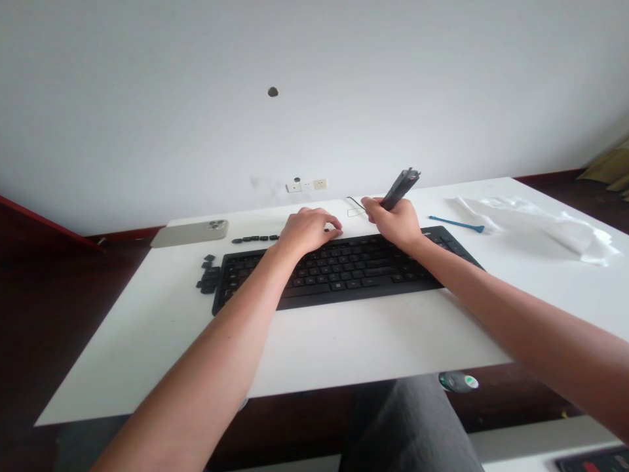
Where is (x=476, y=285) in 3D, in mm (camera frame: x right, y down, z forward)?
(195, 79, 242)

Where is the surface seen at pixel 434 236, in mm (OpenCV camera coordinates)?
(219, 0, 366)

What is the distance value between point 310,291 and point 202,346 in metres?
0.16

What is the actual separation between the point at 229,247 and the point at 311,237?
0.20 metres

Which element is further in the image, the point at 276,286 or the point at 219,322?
the point at 276,286

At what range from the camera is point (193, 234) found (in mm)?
470

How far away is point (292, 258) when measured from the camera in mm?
307

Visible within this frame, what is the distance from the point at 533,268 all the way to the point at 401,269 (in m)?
0.22

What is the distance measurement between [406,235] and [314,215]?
0.15 meters

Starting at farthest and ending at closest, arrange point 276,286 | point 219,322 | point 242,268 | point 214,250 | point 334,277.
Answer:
1. point 214,250
2. point 242,268
3. point 334,277
4. point 276,286
5. point 219,322

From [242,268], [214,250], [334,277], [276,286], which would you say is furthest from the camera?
[214,250]

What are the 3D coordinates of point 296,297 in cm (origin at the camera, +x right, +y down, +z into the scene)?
(-2.8, 12.6, 31.6)

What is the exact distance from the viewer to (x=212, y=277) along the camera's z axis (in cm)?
36.1

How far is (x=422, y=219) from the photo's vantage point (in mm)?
434

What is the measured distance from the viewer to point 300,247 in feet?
1.04

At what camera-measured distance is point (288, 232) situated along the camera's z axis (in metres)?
0.34

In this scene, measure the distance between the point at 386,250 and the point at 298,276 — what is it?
0.534 ft

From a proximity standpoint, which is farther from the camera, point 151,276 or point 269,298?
point 151,276

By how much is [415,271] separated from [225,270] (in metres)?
0.32

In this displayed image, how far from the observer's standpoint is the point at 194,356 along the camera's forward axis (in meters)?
0.21

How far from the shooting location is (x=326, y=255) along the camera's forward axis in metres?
0.36

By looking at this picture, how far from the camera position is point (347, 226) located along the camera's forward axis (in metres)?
0.45
